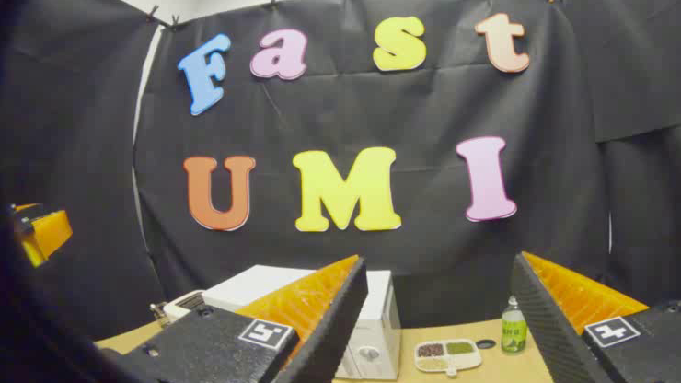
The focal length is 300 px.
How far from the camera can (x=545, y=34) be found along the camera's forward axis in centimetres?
75.7

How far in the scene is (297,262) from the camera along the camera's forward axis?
997 mm

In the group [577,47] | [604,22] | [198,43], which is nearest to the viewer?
[604,22]

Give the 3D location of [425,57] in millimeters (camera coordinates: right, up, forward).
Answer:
(280, 531, 901)

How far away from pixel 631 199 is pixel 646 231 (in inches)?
5.21

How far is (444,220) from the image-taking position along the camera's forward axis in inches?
34.72

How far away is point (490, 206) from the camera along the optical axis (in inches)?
33.02

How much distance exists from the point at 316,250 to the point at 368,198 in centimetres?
27.3

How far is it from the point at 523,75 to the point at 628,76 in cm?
38.8

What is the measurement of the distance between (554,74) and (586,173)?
0.44 m

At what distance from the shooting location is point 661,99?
1.235 ft

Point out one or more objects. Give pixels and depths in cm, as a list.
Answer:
- microwave (375, 334): 54.1 cm
- green bottle (513, 327): 53.1 cm

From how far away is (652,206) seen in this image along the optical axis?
1.543ft

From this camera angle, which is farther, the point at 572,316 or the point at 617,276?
the point at 617,276

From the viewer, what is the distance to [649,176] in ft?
1.56

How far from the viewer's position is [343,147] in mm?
977

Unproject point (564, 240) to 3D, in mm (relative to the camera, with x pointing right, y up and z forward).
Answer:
(715, -227, 764)

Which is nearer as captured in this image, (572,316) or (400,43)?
(572,316)
